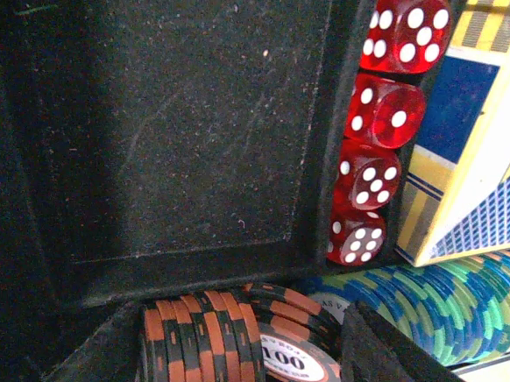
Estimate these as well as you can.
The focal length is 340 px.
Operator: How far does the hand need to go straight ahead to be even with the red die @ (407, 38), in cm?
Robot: 2
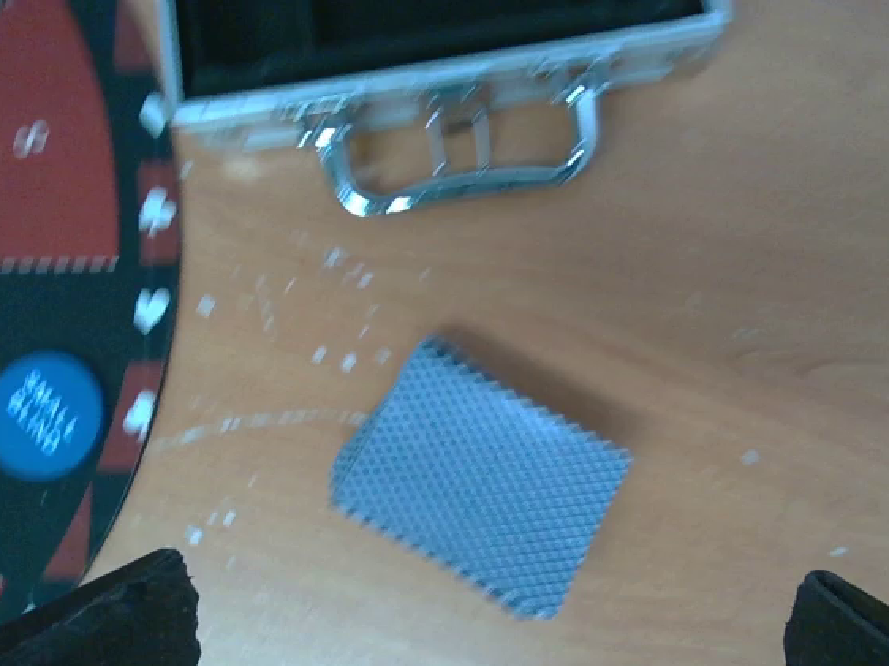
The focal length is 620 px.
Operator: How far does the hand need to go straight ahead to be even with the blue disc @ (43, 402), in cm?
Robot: 14
